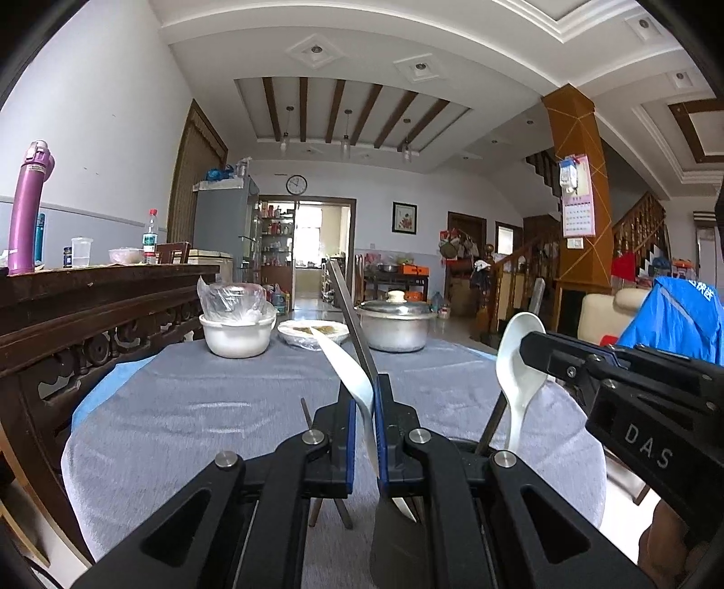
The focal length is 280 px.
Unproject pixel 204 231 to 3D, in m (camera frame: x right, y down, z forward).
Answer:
(-1.763, -0.889, 2.676)

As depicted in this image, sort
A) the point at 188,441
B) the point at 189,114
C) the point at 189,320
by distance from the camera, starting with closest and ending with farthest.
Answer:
the point at 188,441 → the point at 189,320 → the point at 189,114

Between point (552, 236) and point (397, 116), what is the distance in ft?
8.913

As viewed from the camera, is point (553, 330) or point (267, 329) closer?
point (267, 329)

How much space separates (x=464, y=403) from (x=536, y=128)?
408.5cm

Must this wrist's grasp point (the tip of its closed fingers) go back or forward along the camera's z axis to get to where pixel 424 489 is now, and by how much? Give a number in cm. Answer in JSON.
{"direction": "back", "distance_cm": 6.7}

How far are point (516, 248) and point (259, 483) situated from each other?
21.832 ft

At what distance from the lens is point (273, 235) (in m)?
4.585

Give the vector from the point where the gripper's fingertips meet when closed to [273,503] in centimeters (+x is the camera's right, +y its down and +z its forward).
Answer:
(-2.0, 1.1, -7.9)

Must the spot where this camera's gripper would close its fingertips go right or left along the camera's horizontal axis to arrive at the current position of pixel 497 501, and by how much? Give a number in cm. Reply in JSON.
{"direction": "right", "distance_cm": 3.6}

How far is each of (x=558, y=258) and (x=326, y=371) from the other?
157.67 inches

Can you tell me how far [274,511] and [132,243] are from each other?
7.534ft

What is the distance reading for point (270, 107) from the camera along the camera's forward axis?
2.568 meters

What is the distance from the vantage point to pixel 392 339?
66.3cm

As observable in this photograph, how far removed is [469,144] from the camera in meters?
3.311

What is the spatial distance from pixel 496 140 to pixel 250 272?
13.453 ft

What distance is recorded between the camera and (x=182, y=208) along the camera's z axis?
7.610ft

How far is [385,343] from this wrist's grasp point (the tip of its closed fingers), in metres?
0.543

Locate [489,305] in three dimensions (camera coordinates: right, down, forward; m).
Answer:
(1.585, -0.066, 3.193)

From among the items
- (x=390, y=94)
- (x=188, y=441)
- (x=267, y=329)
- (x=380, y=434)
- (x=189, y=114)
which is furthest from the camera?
(x=390, y=94)

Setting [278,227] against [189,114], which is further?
[278,227]

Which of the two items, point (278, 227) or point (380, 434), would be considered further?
point (278, 227)

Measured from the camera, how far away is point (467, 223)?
5.183 m

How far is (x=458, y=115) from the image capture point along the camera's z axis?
2.657 m

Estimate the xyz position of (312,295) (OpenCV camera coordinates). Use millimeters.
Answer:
(-919, -289, 5197)

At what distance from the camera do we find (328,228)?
16.101ft

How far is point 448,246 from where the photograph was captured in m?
5.125
